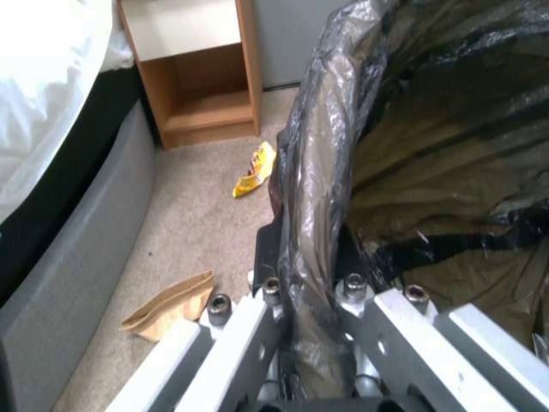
**Question:** Estimate how far from the lens the surface at [71, 101] is. Measure in millimeters.
**Answer:** Roughly 578 mm.

**Question:** Pick the nearer of the surface at [19, 311] and the flattened brown paper bag at pixel [172, 305].
**Answer:** Closer: the surface at [19, 311]

**Question:** Which object lies further away from the lens, the surface at [136, 138] or the surface at [163, 121]?
**Answer:** Probably the surface at [163, 121].

**Question:** how far the surface at [71, 101] from the flattened brown paper bag at pixel [172, 305]
Measure in millimeters.
**Answer:** They're about 392 mm apart.

**Question:** Could you estimate how far the surface at [34, 257] is from the camera? Measure in millimeters.
**Answer:** Looks like 547 mm.

